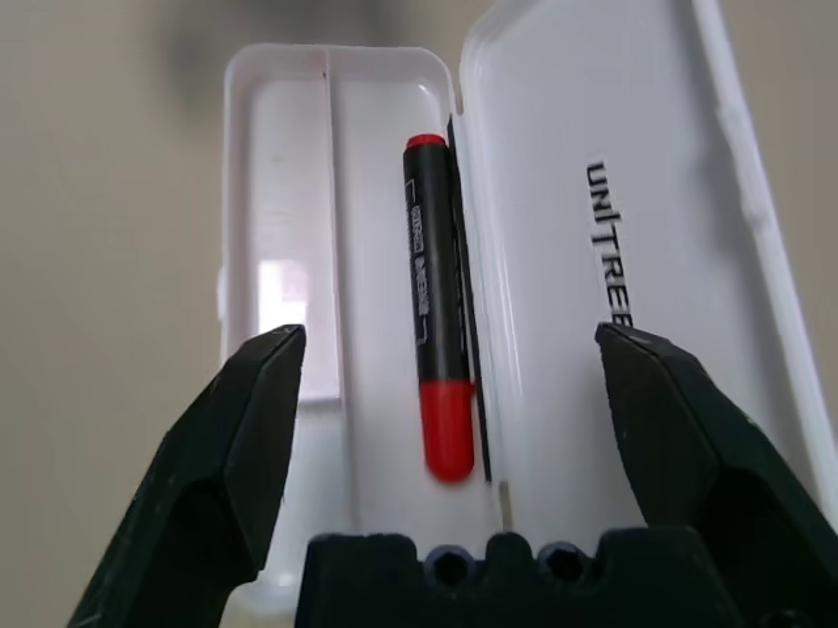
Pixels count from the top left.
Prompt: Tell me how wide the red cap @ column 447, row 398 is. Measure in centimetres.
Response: 1.6 cm

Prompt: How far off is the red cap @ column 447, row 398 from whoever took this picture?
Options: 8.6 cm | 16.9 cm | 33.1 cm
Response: 16.9 cm

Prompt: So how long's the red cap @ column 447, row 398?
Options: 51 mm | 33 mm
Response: 33 mm

